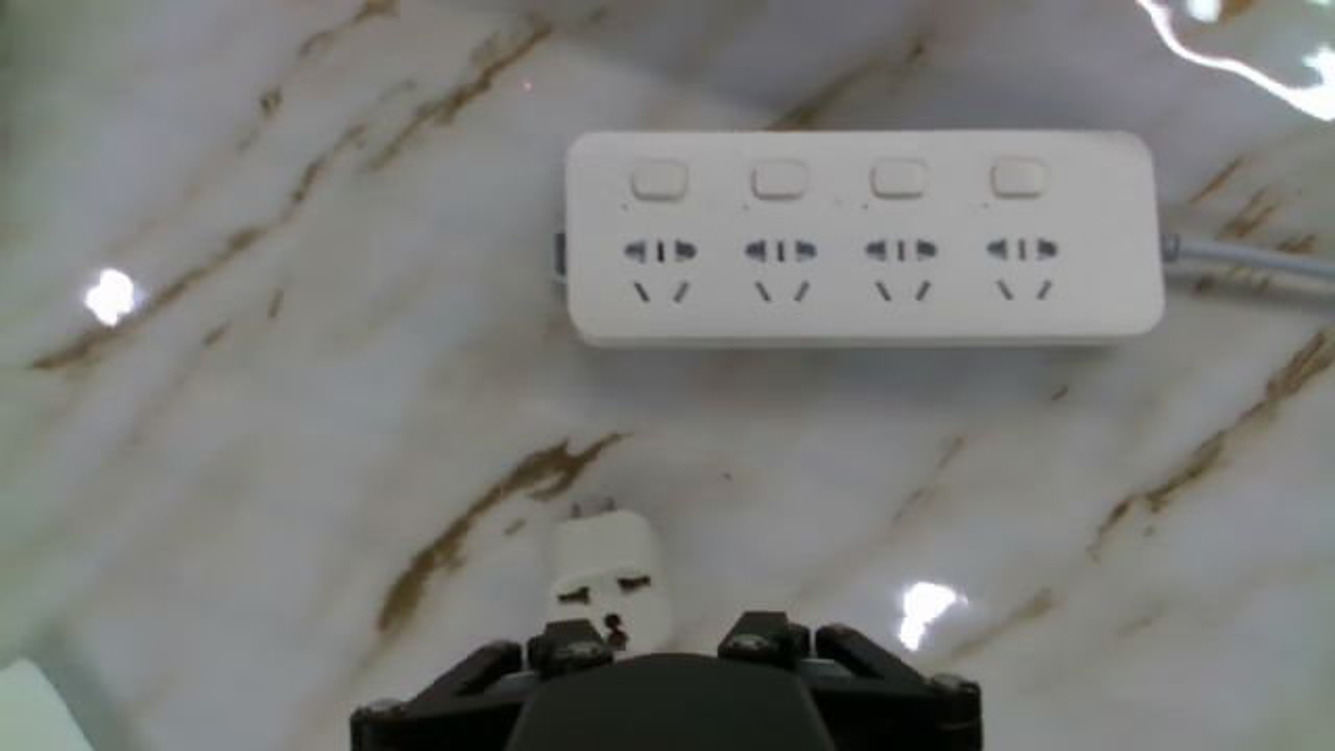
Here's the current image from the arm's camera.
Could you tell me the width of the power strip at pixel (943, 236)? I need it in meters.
0.074
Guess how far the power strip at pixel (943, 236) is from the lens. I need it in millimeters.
329
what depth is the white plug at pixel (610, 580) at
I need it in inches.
11.8
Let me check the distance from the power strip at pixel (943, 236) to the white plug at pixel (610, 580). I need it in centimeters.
16.4
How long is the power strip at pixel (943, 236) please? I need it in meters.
0.207
